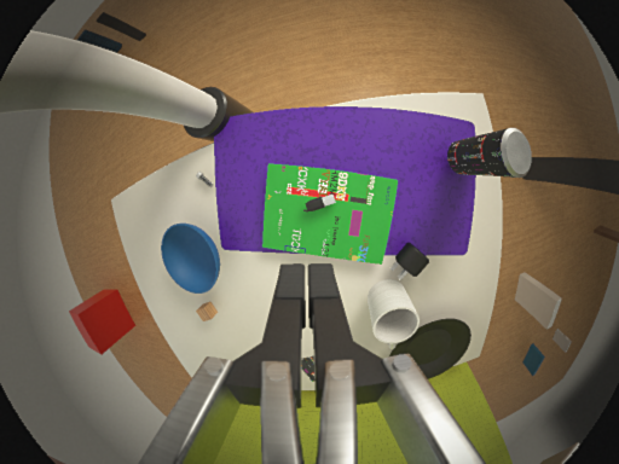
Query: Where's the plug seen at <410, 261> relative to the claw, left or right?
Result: From what I can see, right.
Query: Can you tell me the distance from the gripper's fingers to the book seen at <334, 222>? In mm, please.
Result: It measures 217 millimetres.
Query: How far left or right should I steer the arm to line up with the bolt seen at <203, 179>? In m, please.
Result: It comes to 0.167 metres to the left.
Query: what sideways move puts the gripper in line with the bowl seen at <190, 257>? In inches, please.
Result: For the bowl seen at <190, 257>: 8.7 inches to the left.
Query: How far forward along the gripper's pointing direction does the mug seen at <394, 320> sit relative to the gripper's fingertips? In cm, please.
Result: 14.6 centimetres in the pointing direction.
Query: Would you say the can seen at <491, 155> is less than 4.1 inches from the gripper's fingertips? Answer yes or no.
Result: No
